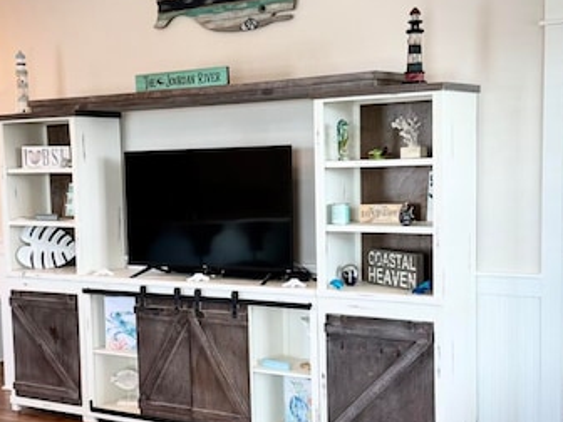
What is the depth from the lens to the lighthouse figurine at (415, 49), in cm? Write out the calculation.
Opposite edges: (415, 7), (415, 82)
Real size parallel to the image plane ~ 33.5 cm
Apparent size = 82 - 7 = 75 px
Focal length ~ 990 px
Distance = focal length * real size / apparent size = 990 * 33.5 / 75 = 442.2 cm
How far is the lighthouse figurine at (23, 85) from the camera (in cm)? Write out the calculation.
Opposite edges: (20, 50), (24, 113)
Real size parallel to the image plane ~ 37.0 cm
Apparent size = sqrt((24 - 20)**2 + (113 - 50)**2) = 63 px
Distance = focal length * real size / apparent size = 990 * 37.0 / 63 = 581.4 cm
